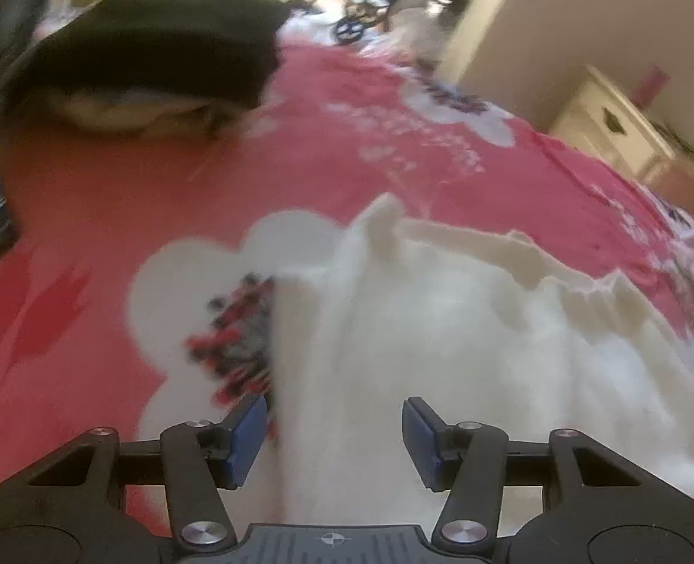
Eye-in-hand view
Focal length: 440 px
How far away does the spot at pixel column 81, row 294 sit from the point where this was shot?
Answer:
9.8 inches
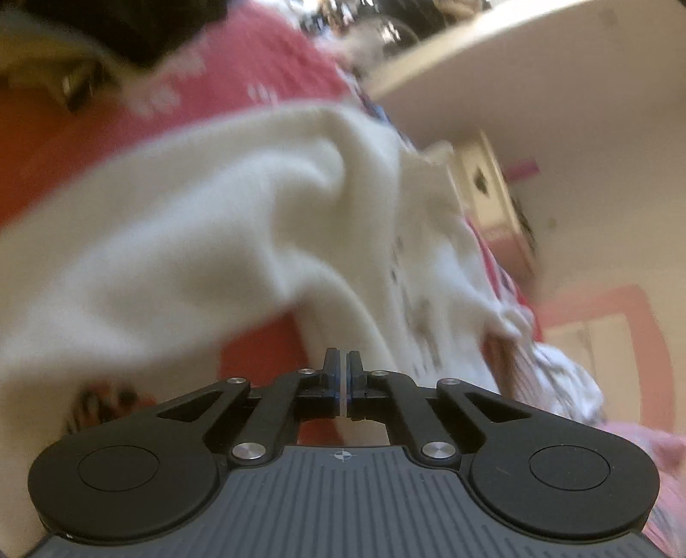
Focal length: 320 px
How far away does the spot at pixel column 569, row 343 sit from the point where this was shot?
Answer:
39.3 inches
